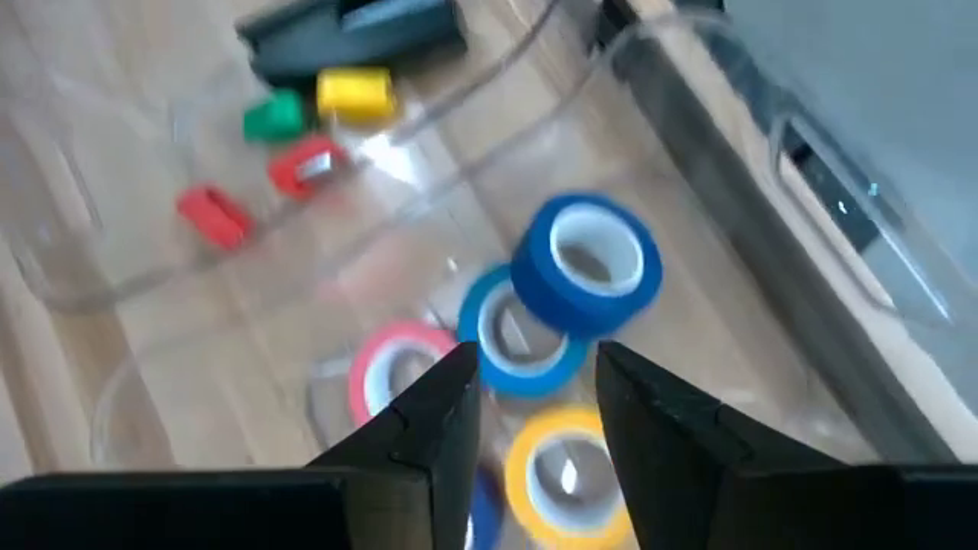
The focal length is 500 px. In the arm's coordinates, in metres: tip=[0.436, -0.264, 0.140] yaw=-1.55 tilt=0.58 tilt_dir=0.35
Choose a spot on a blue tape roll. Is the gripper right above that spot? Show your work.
Blue tape roll: pixel (586, 307)
Spot straight below the gripper: (574, 363)
Offset right in the picture ≈ 0.006 m
Offset up in the picture ≈ 0.022 m
Picture right, in the arm's axes = (cos(yaw), sin(yaw)) = (cos(-1.55), sin(-1.55)) = (0.021, -1.000)
Picture up, in the arm's axes = (-sin(yaw), cos(yaw)) = (1.000, 0.021)
Move = offset right × picture right + offset up × picture up = 0.006 × (0.021, -1.000) + 0.022 × (1.000, 0.021) = (0.022, -0.006) m
Goal = tip + move = (0.436, -0.264) + (0.022, -0.006) = (0.458, -0.270) m
Length of the move = √(0.022² + (-0.006)²) = 0.023 m
Lined up (within 0.02 m)? 0.023 ≥ 0.02, so no
